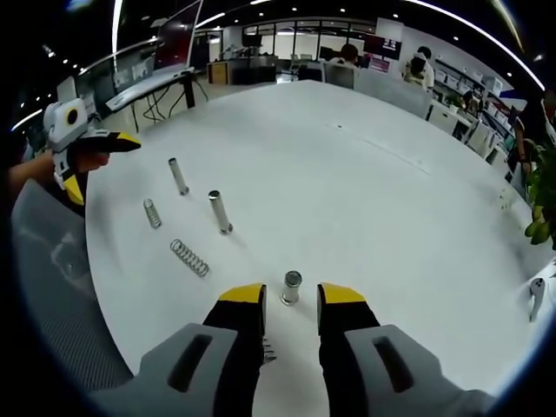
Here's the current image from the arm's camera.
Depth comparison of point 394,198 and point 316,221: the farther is point 394,198.
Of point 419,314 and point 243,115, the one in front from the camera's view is point 419,314.
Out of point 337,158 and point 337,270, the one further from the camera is point 337,158.
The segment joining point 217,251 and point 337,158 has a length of 25.1 cm.
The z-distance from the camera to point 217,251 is 18.5 cm.
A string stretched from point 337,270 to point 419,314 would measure 11.3 cm.
